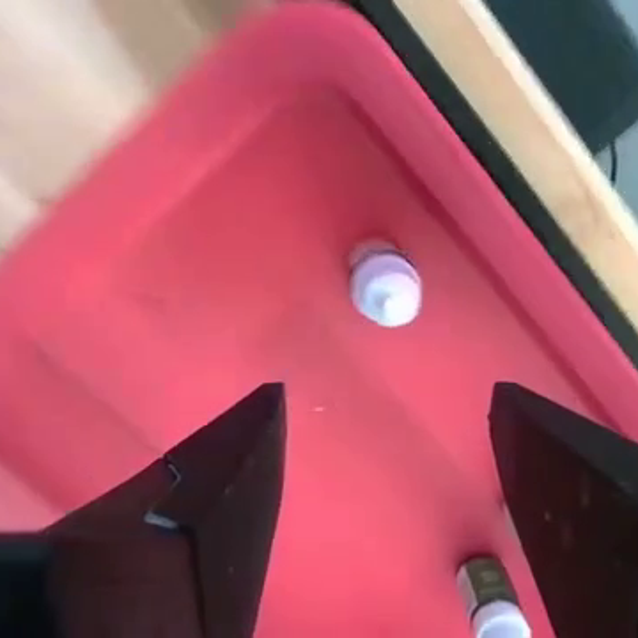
Query: In 3D, how far are the fingertips from the small white-capped dropper bottle at [383, 286]? Roughly is fine.
Result: ~4 cm
